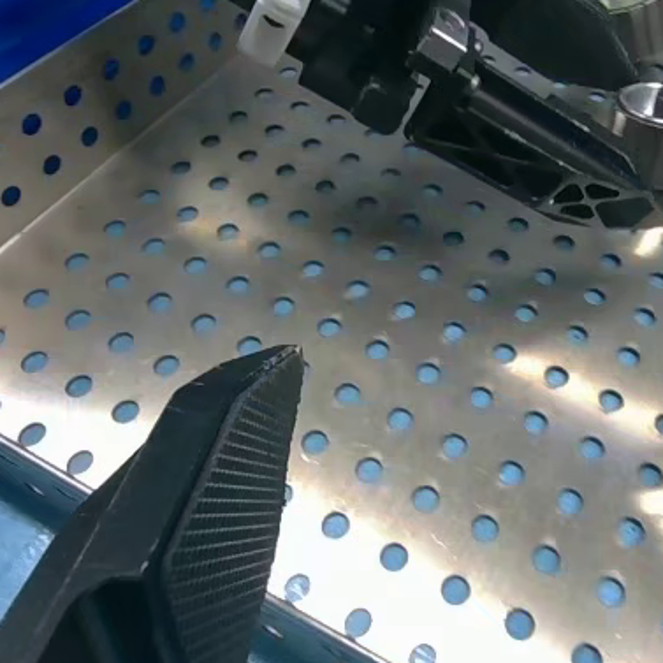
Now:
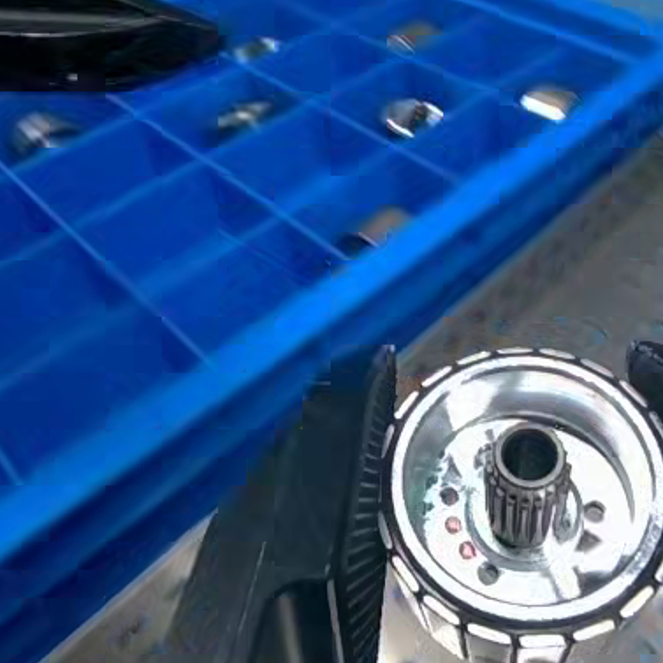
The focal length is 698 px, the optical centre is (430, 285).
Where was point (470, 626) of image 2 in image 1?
moved
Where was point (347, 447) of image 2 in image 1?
on the gripper
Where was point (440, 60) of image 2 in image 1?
out of view
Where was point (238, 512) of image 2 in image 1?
on the gripper
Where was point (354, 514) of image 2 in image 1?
on the gripper
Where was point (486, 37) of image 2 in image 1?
out of view
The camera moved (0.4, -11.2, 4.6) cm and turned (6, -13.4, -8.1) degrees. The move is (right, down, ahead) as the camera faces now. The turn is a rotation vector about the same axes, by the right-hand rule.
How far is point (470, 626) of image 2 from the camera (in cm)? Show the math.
Same point in image 1: it moved, so can't triangulate
Estimated depth ≈ 7.5 cm
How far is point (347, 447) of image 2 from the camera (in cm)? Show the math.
Same point in image 1: it moves with the camera, so can't triangulate
Estimated depth ≈ 7.6 cm
